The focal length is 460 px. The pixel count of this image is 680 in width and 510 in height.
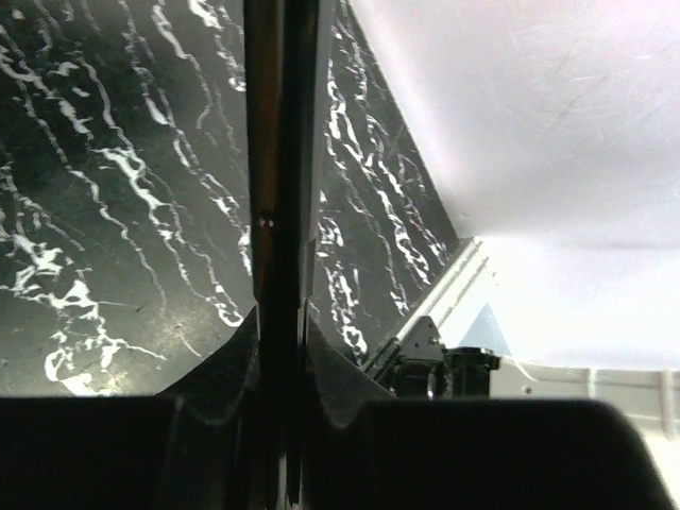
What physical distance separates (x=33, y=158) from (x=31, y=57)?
8.0cm

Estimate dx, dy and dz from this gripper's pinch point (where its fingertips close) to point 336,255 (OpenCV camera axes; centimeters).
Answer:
(1.4, -1.8, 37.9)

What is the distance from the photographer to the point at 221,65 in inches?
17.73

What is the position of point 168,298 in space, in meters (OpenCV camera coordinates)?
(-0.146, 0.037, 0.378)

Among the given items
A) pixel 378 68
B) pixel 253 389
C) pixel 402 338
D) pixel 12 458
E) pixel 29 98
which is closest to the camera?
pixel 12 458

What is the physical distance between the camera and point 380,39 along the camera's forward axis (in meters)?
0.635

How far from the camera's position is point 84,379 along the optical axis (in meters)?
0.321

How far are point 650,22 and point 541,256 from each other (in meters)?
0.314

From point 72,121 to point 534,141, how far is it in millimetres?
531

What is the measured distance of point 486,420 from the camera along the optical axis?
34 millimetres

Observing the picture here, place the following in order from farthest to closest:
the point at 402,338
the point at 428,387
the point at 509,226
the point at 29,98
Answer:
the point at 509,226, the point at 402,338, the point at 428,387, the point at 29,98

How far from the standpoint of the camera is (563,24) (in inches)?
20.77

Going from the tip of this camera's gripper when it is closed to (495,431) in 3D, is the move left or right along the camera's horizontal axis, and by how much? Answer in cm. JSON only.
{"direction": "right", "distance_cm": 3.0}

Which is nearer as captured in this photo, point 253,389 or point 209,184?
point 253,389

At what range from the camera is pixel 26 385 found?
0.294 meters

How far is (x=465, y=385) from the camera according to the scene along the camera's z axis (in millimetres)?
468

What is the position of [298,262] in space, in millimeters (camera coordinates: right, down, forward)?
(-8, 1, 83)

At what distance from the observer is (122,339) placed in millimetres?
346

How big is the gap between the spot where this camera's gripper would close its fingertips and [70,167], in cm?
28.0

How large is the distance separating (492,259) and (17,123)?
0.652 m

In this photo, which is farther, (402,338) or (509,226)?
(509,226)

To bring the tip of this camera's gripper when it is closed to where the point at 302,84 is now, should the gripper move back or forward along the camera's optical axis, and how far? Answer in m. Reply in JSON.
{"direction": "back", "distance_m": 0.081}

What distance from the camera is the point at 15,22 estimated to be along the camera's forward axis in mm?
320

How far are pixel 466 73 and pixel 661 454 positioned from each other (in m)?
0.459

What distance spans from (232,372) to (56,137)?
0.332 m

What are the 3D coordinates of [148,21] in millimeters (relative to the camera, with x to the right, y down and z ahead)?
(-174, -212, 400)
